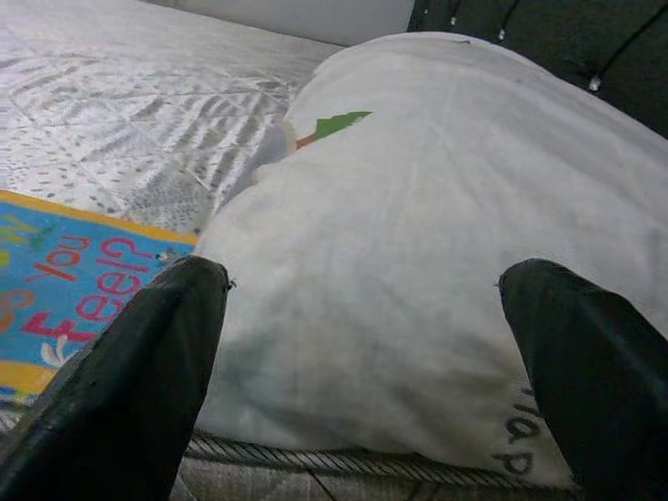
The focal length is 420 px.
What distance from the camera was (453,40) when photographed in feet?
1.566

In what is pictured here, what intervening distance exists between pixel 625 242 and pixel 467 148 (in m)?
0.088

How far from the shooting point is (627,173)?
0.219 m

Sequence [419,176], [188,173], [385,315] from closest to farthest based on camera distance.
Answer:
[385,315] → [419,176] → [188,173]

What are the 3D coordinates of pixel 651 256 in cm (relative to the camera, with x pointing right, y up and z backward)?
(13.9, -0.5, -18.5)

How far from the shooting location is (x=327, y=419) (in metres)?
0.199

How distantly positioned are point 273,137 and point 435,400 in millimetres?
235

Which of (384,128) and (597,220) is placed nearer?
(597,220)

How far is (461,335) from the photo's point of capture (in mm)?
177

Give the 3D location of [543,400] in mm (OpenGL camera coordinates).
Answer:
(44, -32, -88)

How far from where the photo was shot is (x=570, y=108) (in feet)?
0.918

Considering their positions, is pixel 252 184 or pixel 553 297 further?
pixel 252 184

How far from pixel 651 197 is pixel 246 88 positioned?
27.46 inches

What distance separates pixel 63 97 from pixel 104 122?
0.316ft

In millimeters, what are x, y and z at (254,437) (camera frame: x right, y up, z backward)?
(-39, -96, -210)

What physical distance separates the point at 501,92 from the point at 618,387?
0.264m

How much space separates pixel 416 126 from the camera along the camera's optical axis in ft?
0.827

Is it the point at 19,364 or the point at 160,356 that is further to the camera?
the point at 19,364

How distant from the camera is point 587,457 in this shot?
0.074 meters

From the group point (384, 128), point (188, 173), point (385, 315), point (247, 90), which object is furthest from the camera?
point (247, 90)

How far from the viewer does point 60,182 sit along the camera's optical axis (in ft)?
1.326

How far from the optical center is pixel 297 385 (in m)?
0.194

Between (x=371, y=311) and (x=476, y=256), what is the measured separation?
0.171 ft
